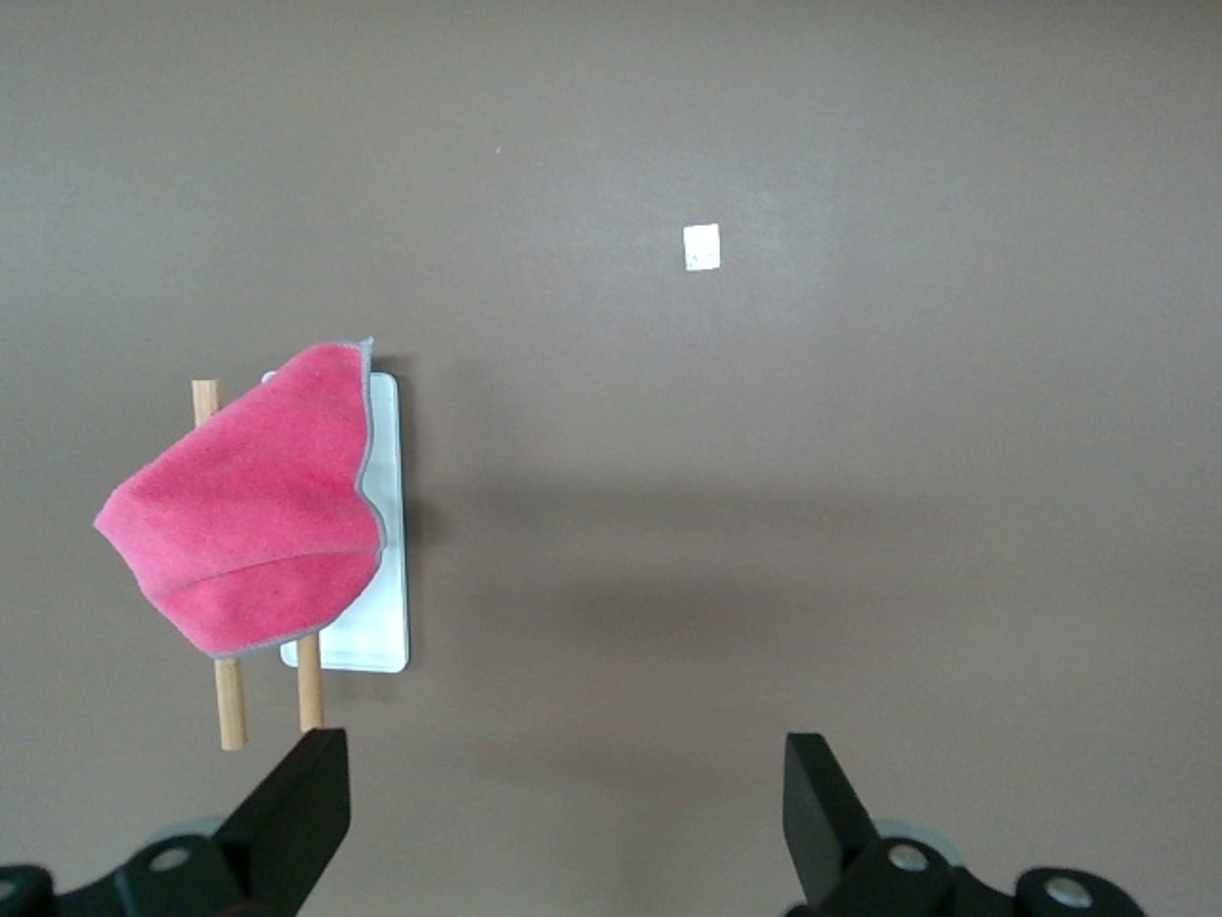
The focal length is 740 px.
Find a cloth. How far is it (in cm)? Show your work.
Position in the image: (249, 530)
Edge pixels: (153, 603), (367, 450)
Span in the image = √((367 - 153)² + (603 - 450)²) = 263 px
Physical span ≈ 15.6 cm
Distance from the camera = focal length × physical span / span in the image = 740 × 15.6 / 263 = 43.9 cm
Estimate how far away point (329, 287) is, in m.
0.557
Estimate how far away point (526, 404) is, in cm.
55.6
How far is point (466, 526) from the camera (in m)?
0.577
